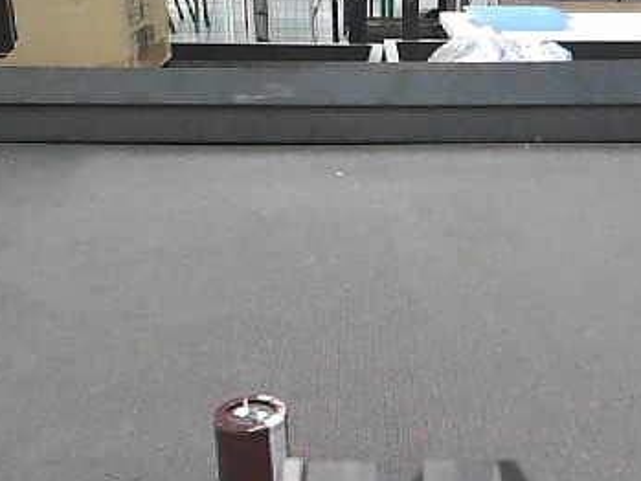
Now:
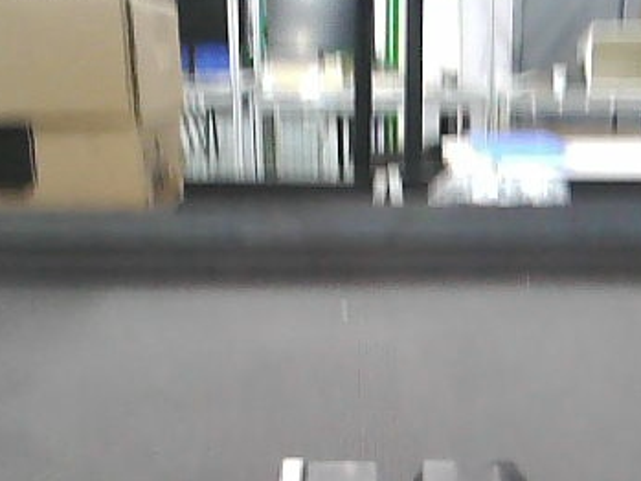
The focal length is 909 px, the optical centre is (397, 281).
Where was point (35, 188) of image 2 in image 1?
[14, 43]
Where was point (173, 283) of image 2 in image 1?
[163, 145]
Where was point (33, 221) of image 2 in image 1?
[14, 75]
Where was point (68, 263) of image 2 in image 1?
[54, 123]
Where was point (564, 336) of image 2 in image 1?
[565, 198]
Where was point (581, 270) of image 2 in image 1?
[582, 134]
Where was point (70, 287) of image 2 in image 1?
[57, 148]
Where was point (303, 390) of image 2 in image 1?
[299, 247]
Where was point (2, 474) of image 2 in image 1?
out of view
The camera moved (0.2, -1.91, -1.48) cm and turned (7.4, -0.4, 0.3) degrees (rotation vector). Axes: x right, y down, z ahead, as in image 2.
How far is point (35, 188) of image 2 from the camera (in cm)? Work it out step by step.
In image 1: (14, 43)
Lens distortion: small
Corrected for the turn = (14, 43) rotated by (-7.4, 0.4, -0.3) degrees = (30, 167)
Parallax in y = 167 - 188 = -21 px
Pixels from centre = 167 - 281 = -114 px
Depth = (focal length × move down - pixels from centre × move ahead) / parallax = (909 × (-1.91) - (-114) × (-1.48)) / (-21) = (-1736.19 - 168.72) / (-21) = -1904.91 / (-21) = 90.7 cm
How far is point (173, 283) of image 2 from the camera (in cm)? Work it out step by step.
In image 1: (163, 145)
Lens distortion: small
Corrected for the turn = (163, 145) rotated by (-7.4, 0.4, -0.3) degrees = (172, 265)
Parallax in y = 265 - 283 = -18 px
Pixels from centre = 265 - 281 = -16 px
Depth = (focal length × move down - pixels from centre × move ahead) / parallax = (909 × (-1.91) - (-16) × (-1.48)) / (-18) = (-1736.19 - 23.68) / (-18) = -1759.87 / (-18) = 97.8 cm
